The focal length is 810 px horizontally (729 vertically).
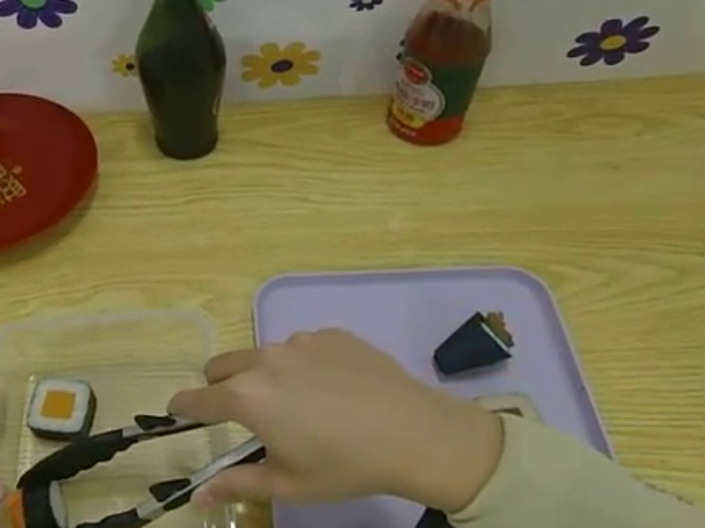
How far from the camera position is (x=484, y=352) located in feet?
1.947

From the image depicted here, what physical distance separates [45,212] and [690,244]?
20.04 inches

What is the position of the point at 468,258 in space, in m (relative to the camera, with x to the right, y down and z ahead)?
(0.086, -0.006, 0.668)

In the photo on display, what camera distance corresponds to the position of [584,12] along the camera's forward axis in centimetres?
70.5

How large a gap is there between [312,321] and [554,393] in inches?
6.54

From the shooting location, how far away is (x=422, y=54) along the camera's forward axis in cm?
65.1

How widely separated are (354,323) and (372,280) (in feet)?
0.159

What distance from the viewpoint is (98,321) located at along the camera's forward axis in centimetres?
58.5

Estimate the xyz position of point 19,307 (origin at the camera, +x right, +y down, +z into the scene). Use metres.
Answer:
(-0.254, 0.040, 0.594)

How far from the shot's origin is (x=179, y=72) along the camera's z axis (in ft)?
1.993

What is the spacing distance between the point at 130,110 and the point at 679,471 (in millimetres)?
516

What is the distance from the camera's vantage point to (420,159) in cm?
72.3

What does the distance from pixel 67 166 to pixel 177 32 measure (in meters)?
0.168

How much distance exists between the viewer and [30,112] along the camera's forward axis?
0.670 m

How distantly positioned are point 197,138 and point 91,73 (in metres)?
0.120

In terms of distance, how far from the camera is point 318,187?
2.261ft

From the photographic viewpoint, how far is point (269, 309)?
617mm

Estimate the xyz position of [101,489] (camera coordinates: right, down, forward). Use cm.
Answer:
(-16.4, 16.5, 52.8)
